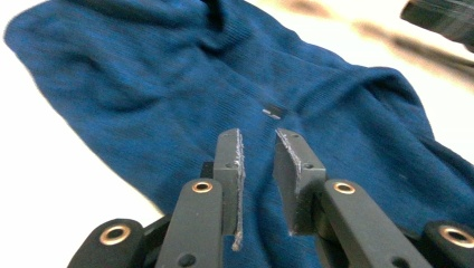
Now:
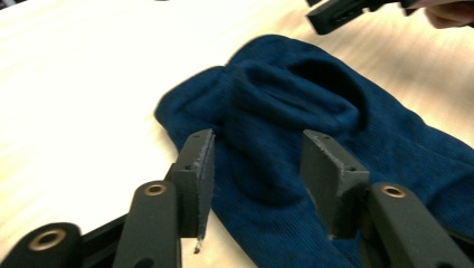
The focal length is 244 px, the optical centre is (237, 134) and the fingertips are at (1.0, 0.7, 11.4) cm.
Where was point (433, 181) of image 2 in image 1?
[304, 86]
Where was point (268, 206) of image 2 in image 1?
[121, 111]
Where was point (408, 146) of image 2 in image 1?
[286, 60]
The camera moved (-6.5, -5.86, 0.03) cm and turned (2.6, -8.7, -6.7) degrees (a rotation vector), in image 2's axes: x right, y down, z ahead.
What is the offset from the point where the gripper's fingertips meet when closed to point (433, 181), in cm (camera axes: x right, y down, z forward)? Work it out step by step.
In image 1: (304, 86)
Lens distortion: small
Corrected for the turn = (304, 86) rotated by (-2.6, 8.7, 6.7) degrees = (350, 106)
Disparity in x = 350 - 433 = -83 px
Pixels from centre = 350 - 237 = 113 px
Depth = (focal length * move right - pixels from centre * move ahead) / disparity = (244 * (-6.5) - 113 * 0.03) / (-83) = (-1586 - 3.39) / (-83) = -1589.39 / (-83) = 19.1 cm
Right of the camera: about 15.5 cm
Down from the camera: about 3.8 cm
Offset = (right, down, depth) - fingertips = (15.5, 3.8, 19.1) - (1.0, 0.7, 11.4) = (14.5, 3.1, 7.7) cm
Is that point where the fingertips would close? no
